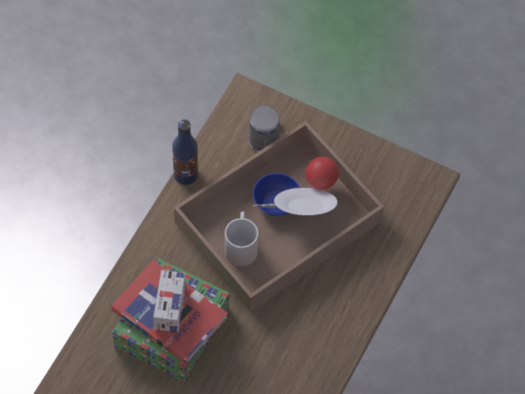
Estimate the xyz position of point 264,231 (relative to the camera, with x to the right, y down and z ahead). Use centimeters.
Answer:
(0.5, 8.2, 446.5)

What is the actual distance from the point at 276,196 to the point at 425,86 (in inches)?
53.72

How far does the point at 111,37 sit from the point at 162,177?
526 mm

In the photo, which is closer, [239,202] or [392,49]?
[239,202]

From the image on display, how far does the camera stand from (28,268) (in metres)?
5.341

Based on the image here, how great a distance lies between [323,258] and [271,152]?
30.2 centimetres

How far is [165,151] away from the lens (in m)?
5.542

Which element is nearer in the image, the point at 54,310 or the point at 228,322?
the point at 228,322

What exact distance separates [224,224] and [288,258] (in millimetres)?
179

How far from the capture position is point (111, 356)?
14.103 feet

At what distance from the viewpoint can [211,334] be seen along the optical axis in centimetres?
423.7

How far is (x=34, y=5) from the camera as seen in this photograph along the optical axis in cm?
579.2

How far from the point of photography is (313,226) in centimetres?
447.4

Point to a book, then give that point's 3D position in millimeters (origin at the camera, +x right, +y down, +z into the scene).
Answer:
(192, 318), at (-160, 277, 4231)

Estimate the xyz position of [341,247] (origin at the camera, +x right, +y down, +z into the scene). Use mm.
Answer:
(189, 120, 4439)

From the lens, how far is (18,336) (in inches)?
206.14

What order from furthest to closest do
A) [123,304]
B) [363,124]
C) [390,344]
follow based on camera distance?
1. [363,124]
2. [390,344]
3. [123,304]

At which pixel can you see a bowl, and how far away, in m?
(271, 190), 4.514 m

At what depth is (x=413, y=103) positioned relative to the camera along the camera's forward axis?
564.3 centimetres
